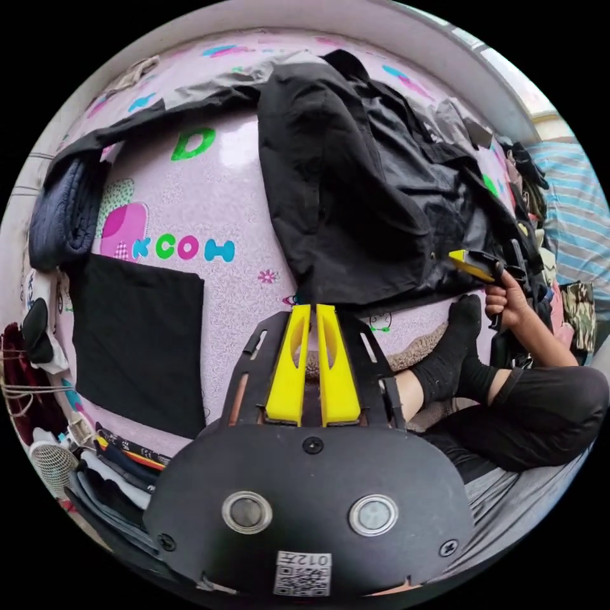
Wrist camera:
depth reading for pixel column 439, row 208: 32.6cm
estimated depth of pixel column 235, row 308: 29.6cm
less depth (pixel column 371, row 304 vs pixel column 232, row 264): pixel column 232, row 264
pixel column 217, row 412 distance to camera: 30.8cm
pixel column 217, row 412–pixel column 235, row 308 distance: 22.5cm
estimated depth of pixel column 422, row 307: 36.7cm
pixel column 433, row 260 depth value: 34.8cm
